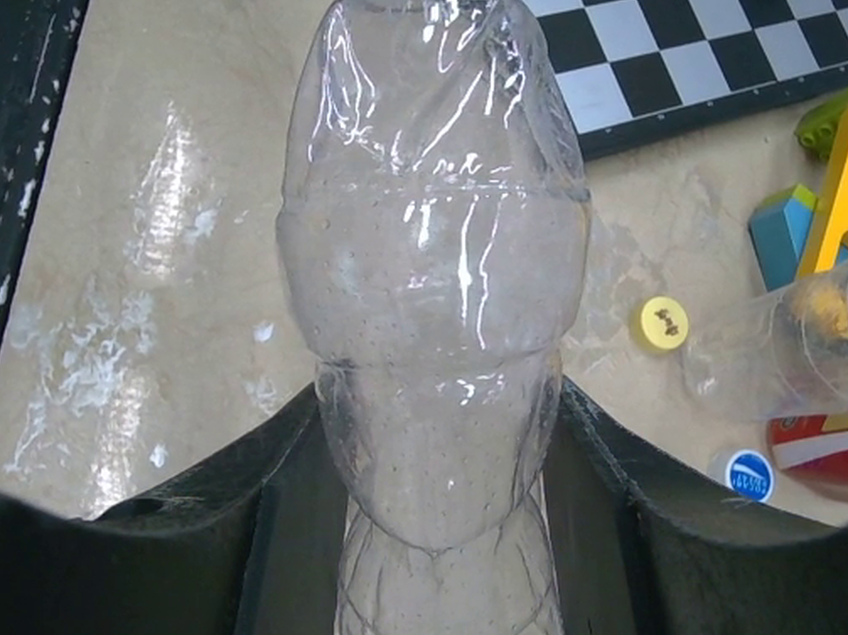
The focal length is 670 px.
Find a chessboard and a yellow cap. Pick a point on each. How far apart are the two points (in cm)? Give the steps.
Chessboard: pixel (675, 31), depth ≈ 38.5 cm
Yellow cap: pixel (661, 320), depth ≈ 35.2 cm
Offset across the image ≈ 17.0 cm
Depth offset = 38.5 - 35.2 = 3.3 cm
Distance = √(offset across the image² + depth offset²) = √(17.0² + 3.3²) = 17.3 cm
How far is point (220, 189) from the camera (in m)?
0.320
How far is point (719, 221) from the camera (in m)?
0.389
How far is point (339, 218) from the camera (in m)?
0.096
